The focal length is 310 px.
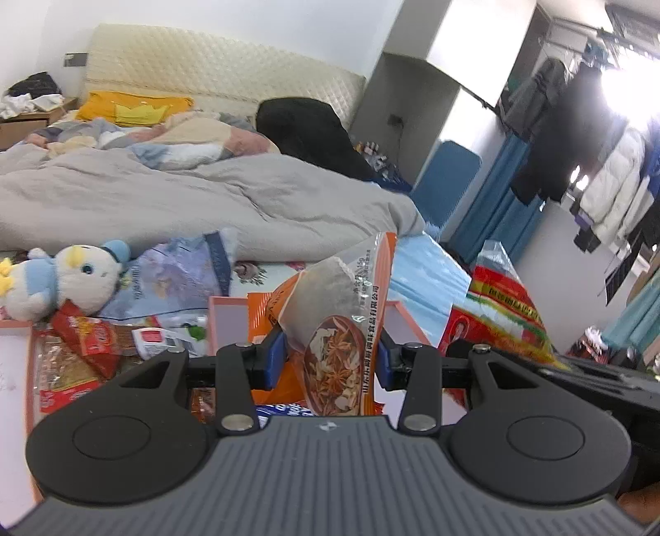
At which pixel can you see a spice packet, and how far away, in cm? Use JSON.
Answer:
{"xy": [342, 330], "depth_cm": 12.5}

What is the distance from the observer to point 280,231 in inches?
28.88

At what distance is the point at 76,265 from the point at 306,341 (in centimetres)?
45.3

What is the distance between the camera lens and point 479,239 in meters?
2.436

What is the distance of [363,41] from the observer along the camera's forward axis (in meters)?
1.748

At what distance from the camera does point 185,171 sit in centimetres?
84.3

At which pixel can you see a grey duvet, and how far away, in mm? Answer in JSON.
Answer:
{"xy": [186, 202], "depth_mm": 675}

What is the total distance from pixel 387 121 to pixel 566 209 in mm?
1552

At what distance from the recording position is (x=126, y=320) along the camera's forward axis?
0.425m

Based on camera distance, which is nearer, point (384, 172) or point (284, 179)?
point (284, 179)

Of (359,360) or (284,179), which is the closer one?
(359,360)

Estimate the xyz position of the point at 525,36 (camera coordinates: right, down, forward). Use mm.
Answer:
(1439, -1643, 1472)

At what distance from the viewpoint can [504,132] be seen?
206.6cm

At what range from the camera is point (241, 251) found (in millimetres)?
652

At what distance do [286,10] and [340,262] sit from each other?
2059 millimetres

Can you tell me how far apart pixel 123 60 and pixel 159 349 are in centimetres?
177.2

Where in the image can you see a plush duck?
(62, 285)

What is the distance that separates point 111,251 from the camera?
0.451 metres

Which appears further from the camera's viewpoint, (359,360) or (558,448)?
(359,360)

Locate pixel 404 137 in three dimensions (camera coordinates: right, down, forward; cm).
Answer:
(55.6, -91.2, 214.7)
